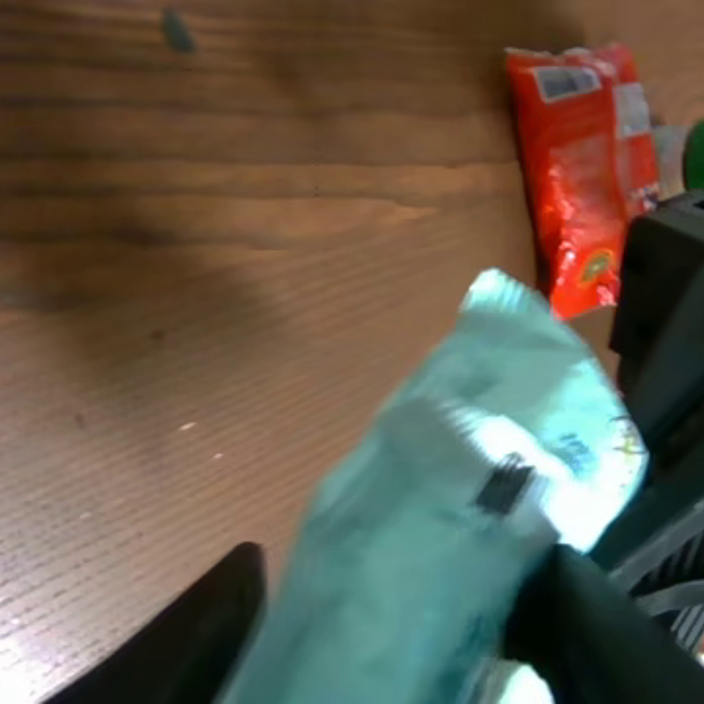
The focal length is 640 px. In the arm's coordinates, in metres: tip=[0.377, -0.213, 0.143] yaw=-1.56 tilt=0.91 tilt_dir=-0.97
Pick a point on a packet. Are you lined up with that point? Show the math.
Packet: pixel (450, 487)
Going straight down, the gripper lands at: (41, 454)
Gap right in the image ≈ -0.006 m (measured in the arm's xy plane; from this camera angle, the point appears right of the landing spot)
Gap up in the image ≈ 0.017 m (measured in the arm's xy plane; from this camera angle, the point appears below the landing spot)
Image right, in the arm's axes = (cos(yaw), sin(yaw)) = (cos(-1.56), sin(-1.56)) = (0.011, -1.000)
Image up, in the arm's axes = (-sin(yaw), cos(yaw)) = (1.000, 0.011)
Move = gap right × image right + gap up × image up = -0.006 × (0.011, -1.000) + 0.017 × (1.000, 0.011) = (0.017, 0.006) m
New position = tip + move = (0.377, -0.213) + (0.017, 0.006) = (0.394, -0.207) m
Distance to move = √(0.017² + 0.006²) = 0.018 m
Lined up (within 0.02 m)? 0.018 < 0.02, so yes
